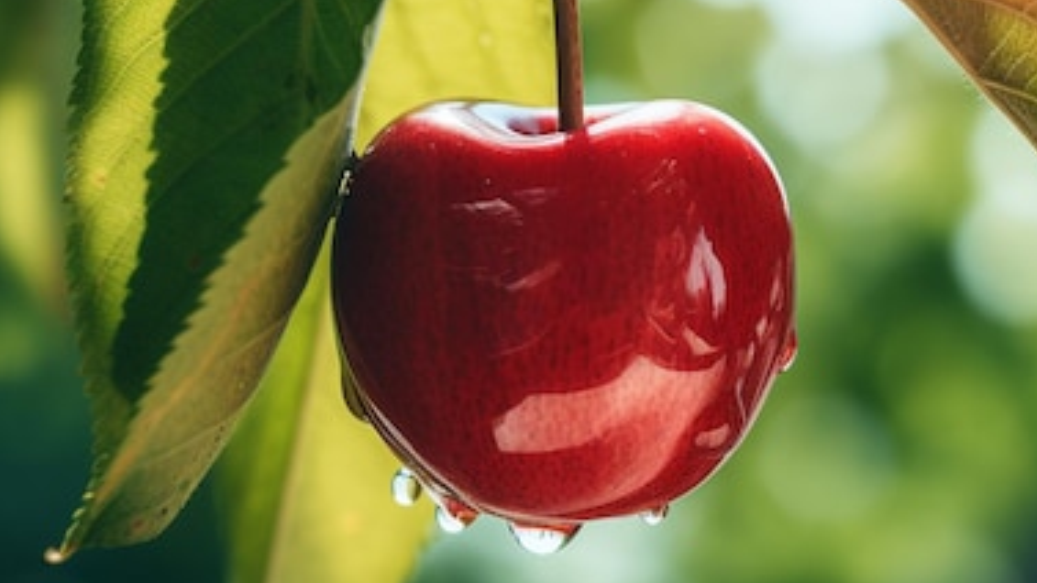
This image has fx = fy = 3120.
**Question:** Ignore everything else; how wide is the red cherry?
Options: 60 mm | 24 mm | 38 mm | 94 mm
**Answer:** 24 mm

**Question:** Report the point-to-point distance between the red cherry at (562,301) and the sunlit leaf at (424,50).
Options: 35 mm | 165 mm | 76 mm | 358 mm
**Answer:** 35 mm

